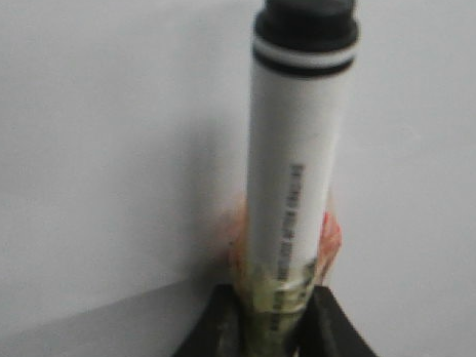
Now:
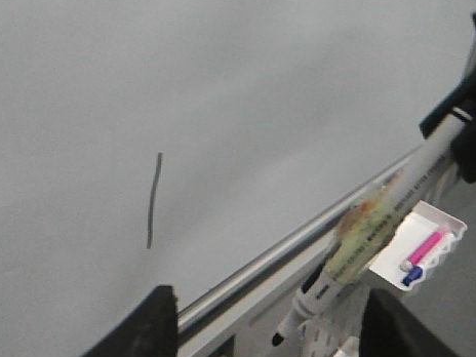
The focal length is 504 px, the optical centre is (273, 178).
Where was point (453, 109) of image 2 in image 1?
moved
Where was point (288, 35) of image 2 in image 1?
out of view
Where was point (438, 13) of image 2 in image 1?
out of view
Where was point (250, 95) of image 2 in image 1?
out of view
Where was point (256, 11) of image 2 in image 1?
out of view
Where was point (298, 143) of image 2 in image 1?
out of view
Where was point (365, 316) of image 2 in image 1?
on the gripper
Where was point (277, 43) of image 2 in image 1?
out of view
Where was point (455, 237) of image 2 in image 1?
out of view
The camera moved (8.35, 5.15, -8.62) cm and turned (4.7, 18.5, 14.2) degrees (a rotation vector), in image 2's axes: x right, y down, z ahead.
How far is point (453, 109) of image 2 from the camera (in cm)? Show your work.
Same point in image 1: it moved, so can't triangulate
Depth by eye ≈ 20.9 cm
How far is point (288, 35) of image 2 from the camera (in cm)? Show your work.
Same point in image 1: out of view, so can't triangulate
Depth by eye ≈ 34.1 cm
